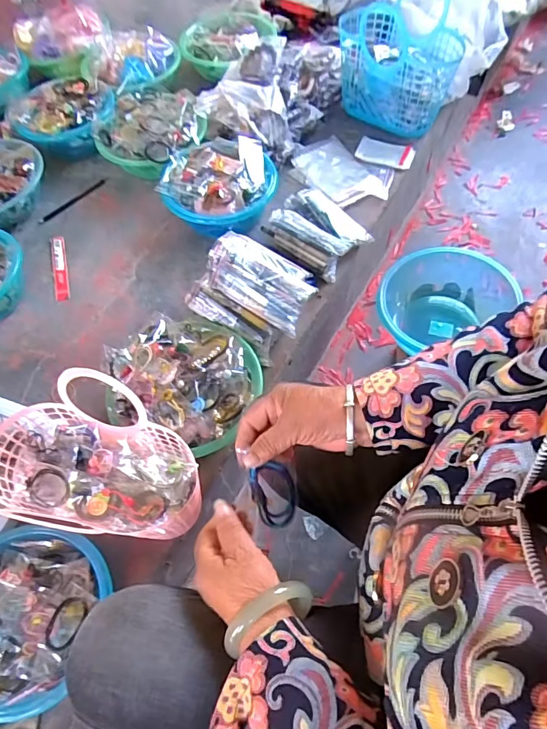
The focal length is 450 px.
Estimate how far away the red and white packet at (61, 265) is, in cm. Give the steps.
Edge pixels: (57, 236), (63, 301)
True span: about 13.2 cm
Span in the image = sqrt((63 - 57)^2 + (301 - 236)^2) = 65 px
Depth = focal length * true span / span in the image = 450 * 13.2 / 65 = 91.4 cm
